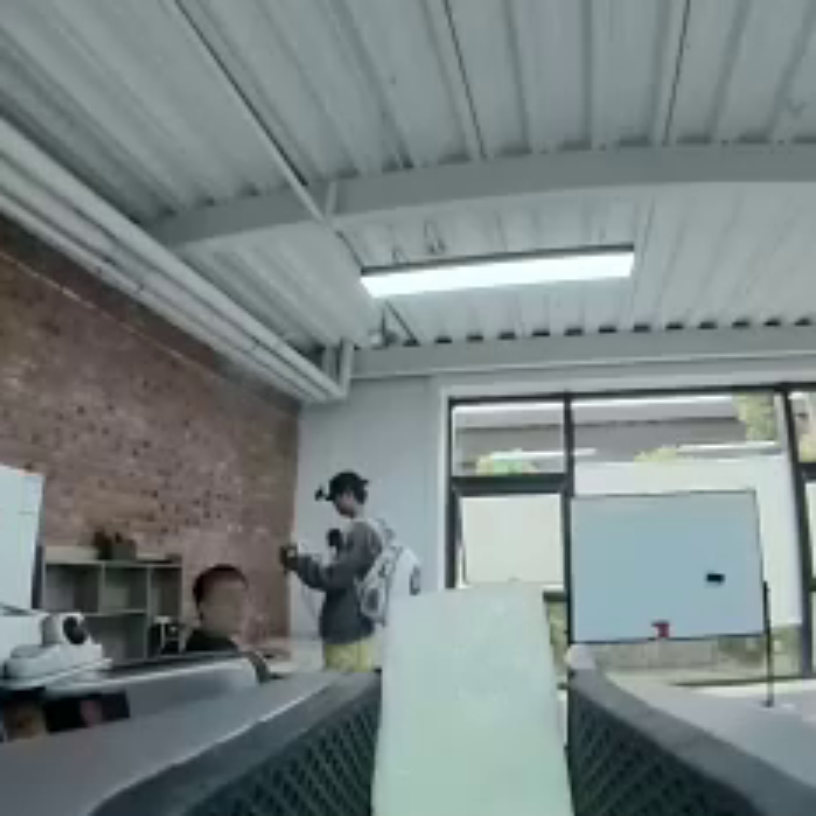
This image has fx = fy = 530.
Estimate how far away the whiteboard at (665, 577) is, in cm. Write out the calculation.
Real size ≈ 84.6 cm
Endpoints: (662, 496), (668, 636)
Size in the image = √((668 - 662)² + (636 - 496)²) = 140 px
Depth = focal length × real size / size in the image = 530 × 84.6 / 140 = 320.3 cm
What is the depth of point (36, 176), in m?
1.459
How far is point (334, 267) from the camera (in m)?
2.871
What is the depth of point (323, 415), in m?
4.078
